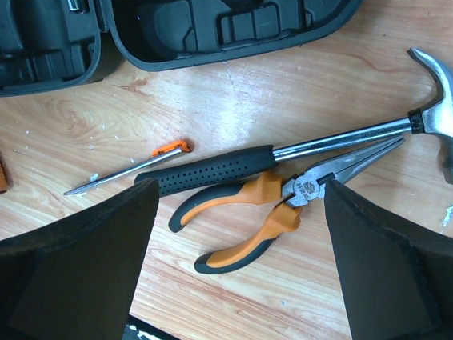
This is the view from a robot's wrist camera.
What's the forward offset of the pliers from the fingertips along the tool axis? Answer in meters. Tell me briefly.
=> Roughly 0.019 meters.
Is the pliers located at the right of the gripper, in this picture? Yes or no?
=> yes
